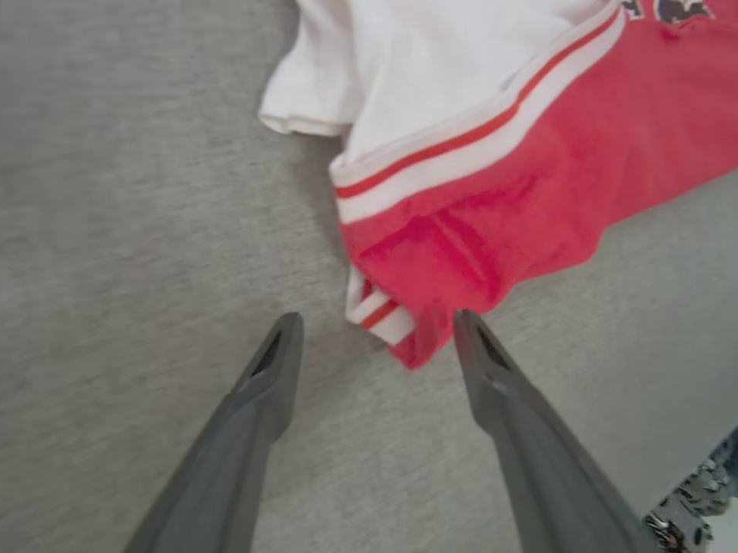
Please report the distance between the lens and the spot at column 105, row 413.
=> About 11.8 centimetres from the camera.
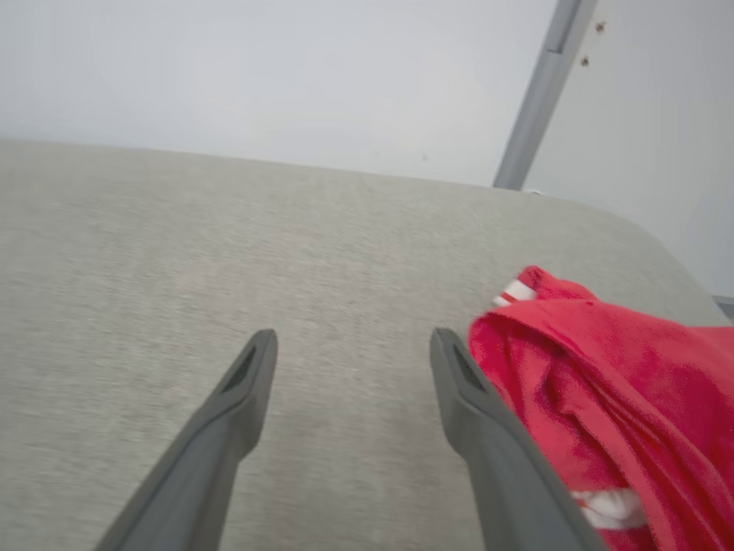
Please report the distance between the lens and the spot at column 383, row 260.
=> About 25.1 centimetres from the camera.
